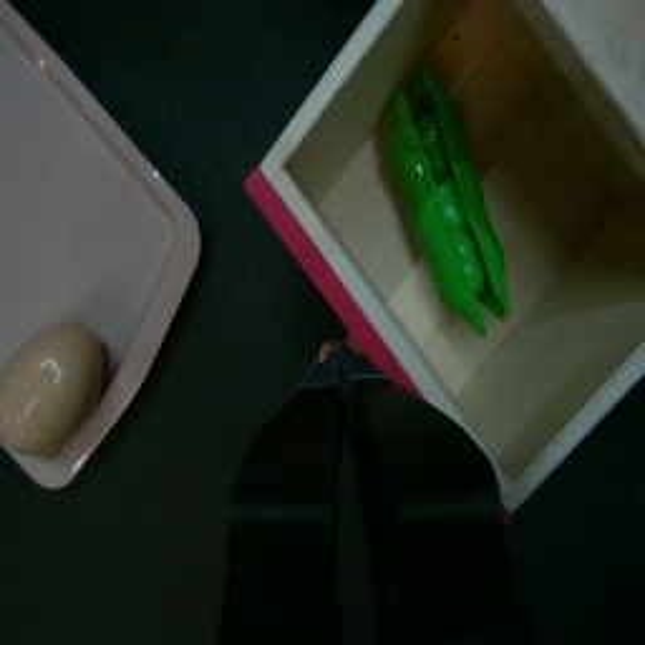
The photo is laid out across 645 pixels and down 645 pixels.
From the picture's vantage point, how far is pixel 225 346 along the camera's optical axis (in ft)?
0.766

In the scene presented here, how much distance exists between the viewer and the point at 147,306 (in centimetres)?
23.4

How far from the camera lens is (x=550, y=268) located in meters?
0.208

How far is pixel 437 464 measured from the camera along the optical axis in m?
0.079

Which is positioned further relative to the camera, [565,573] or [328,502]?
[565,573]

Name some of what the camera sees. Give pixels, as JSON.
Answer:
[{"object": "green pod", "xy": [449, 200]}, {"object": "open drawer", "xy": [502, 240]}]

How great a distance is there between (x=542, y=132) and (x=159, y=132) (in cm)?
21.6

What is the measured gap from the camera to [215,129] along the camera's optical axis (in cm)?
23.2

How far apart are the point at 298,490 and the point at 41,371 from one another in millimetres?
196

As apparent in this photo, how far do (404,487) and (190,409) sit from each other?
0.188 m

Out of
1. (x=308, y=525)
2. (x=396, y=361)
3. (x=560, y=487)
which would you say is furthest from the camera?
(x=560, y=487)

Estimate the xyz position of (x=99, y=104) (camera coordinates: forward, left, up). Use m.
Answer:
(0.233, 0.132, 0.098)

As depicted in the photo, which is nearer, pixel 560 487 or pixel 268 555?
pixel 268 555

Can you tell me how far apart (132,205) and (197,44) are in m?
0.081

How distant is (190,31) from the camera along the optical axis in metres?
0.232

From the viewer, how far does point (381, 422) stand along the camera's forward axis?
0.310 feet

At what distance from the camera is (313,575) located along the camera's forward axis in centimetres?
7.1

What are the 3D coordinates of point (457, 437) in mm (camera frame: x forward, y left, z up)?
(87, -30, -19)
